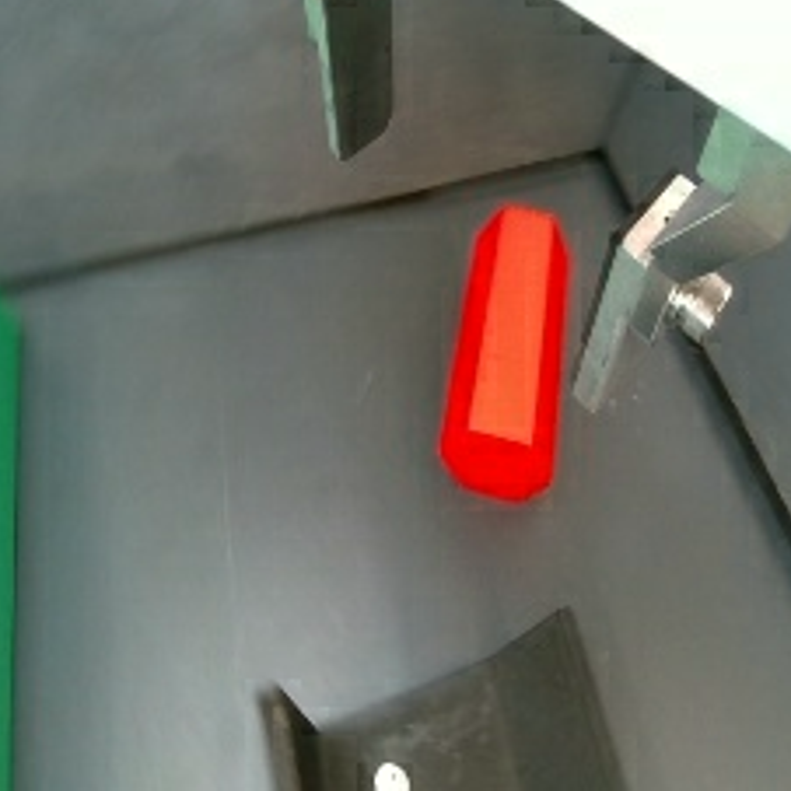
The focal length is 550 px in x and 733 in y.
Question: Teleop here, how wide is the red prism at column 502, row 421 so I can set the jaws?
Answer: The red prism at column 502, row 421: about 5 cm.

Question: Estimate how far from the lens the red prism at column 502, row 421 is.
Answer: Maybe 23 cm.

